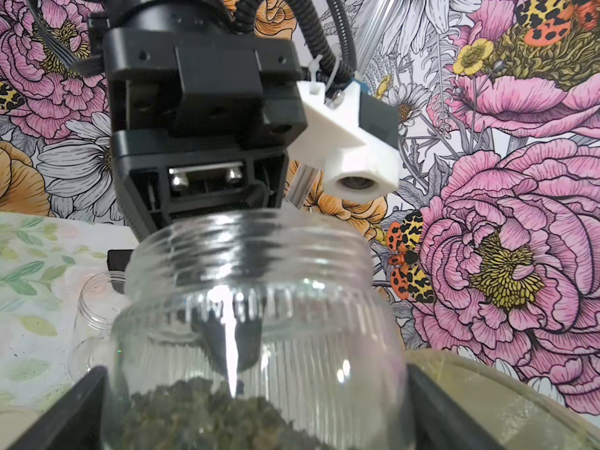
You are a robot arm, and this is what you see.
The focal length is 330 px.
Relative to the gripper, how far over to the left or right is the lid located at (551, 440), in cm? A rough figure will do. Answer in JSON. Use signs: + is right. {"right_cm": 24}
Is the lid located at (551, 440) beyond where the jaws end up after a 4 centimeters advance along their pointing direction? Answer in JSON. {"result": true}
